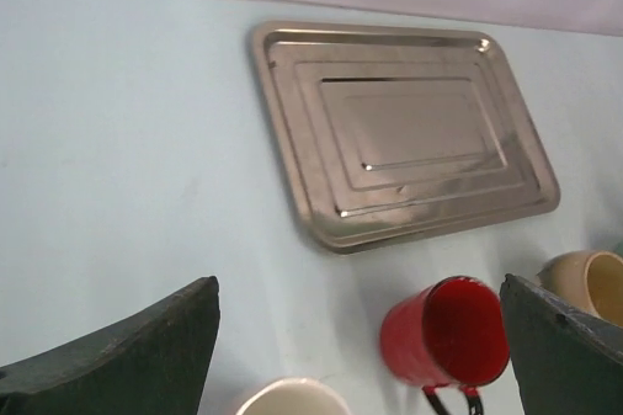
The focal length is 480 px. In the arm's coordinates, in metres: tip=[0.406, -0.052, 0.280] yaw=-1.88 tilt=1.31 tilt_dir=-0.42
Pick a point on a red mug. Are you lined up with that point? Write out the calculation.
Red mug: pixel (442, 339)
Spot straight below the gripper: (229, 378)
Offset right in the picture ≈ 0.195 m
Offset up in the picture ≈ 0.043 m
Picture right, in the arm's axes = (cos(yaw), sin(yaw)) = (cos(-1.88), sin(-1.88)) = (-0.304, -0.953)
Picture up, in the arm's axes = (-sin(yaw), cos(yaw)) = (0.953, -0.304)
Move = offset right × picture right + offset up × picture up = 0.195 × (-0.304, -0.953) + 0.043 × (0.953, -0.304) = (-0.018, -0.199) m
Target = tip + move = (0.406, -0.052) + (-0.018, -0.199) = (0.388, -0.251) m
Length of the move = √((-0.018)² + (-0.199)²) = 0.200 m
Lined up (within 0.02 m)? 0.200 ≥ 0.02, so no
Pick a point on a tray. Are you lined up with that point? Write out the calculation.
Tray: pixel (406, 136)
Spot straight below the gripper: (229, 378)
Offset right in the picture ≈ 0.166 m
Offset up in the picture ≈ 0.267 m
Picture right, in the arm's axes = (cos(yaw), sin(yaw)) = (cos(-1.88), sin(-1.88)) = (-0.304, -0.953)
Picture up, in the arm's axes = (-sin(yaw), cos(yaw)) = (0.953, -0.304)
Move = offset right × picture right + offset up × picture up = 0.166 × (-0.304, -0.953) + 0.267 × (0.953, -0.304) = (0.204, -0.239) m
Target = tip + move = (0.406, -0.052) + (0.204, -0.239) = (0.610, -0.291) m
Length of the move = √(0.204² + (-0.239)²) = 0.314 m
Lined up (within 0.02 m)? 0.314 ≥ 0.02, so no
